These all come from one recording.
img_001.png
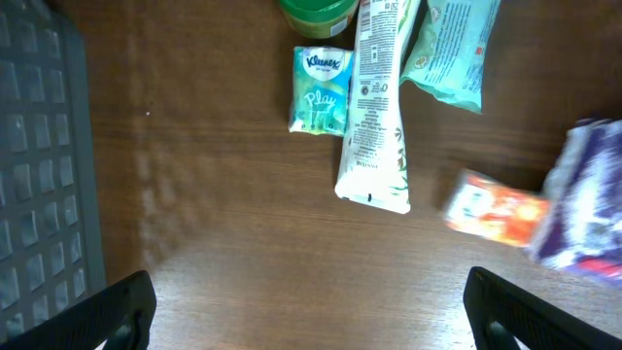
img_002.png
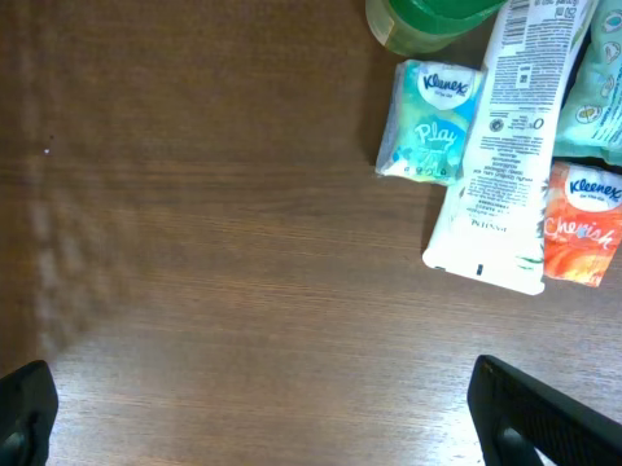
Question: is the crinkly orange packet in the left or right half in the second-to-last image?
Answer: right

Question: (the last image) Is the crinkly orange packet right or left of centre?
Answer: right

